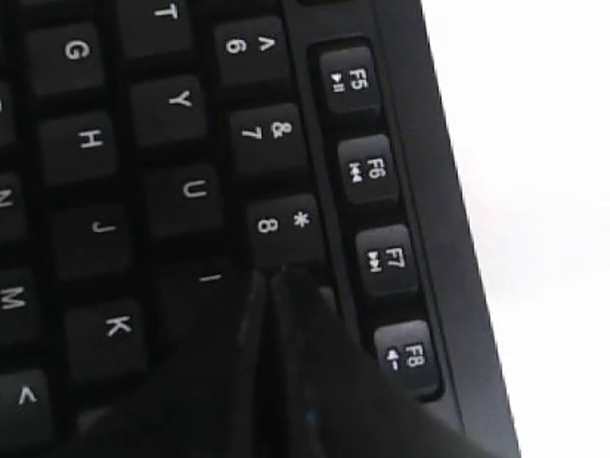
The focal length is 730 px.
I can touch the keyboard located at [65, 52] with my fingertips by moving 0.041 m to the left, 0.041 m up and 0.048 m forward.
